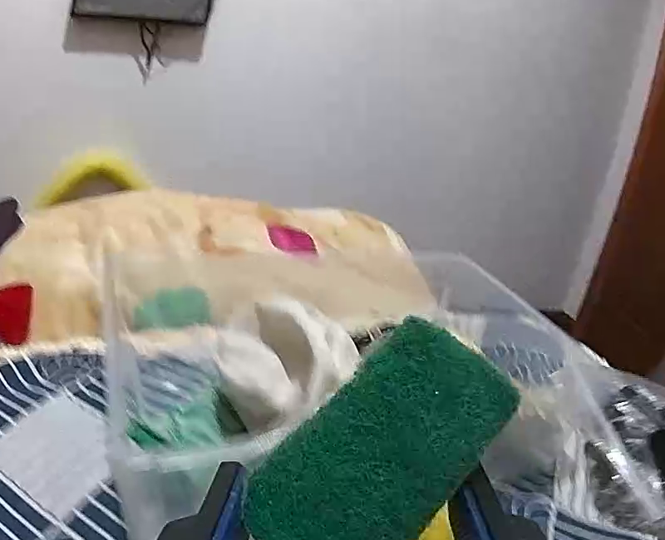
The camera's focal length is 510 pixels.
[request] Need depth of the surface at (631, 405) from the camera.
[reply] 0.5 ft
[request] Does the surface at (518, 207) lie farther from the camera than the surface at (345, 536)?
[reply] Yes
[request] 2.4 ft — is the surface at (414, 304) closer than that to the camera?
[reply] Yes
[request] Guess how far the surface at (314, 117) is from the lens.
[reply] 5.3 ft
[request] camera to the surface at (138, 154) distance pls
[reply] 4.7 ft
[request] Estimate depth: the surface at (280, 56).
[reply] 4.9 ft
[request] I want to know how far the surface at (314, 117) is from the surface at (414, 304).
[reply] 4.4 ft
